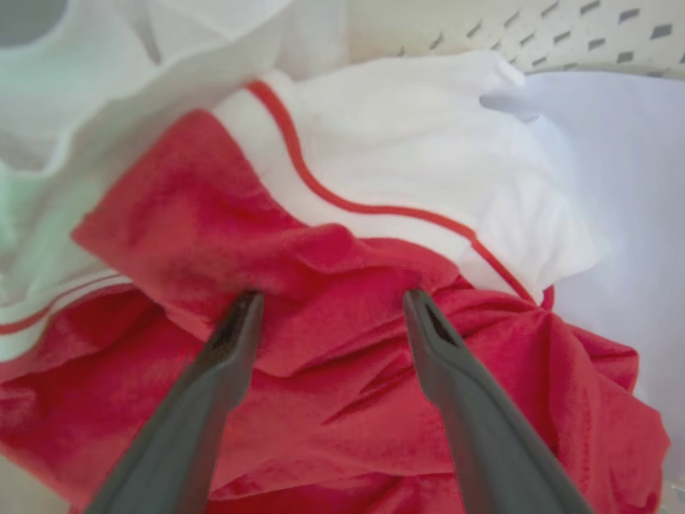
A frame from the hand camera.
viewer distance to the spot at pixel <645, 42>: 11.5 cm.
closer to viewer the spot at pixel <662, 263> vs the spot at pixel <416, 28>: The spot at pixel <416, 28>.
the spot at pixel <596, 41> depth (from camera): 12.4 cm.
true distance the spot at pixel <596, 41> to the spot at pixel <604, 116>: 2.8 cm.
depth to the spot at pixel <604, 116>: 13.8 cm.
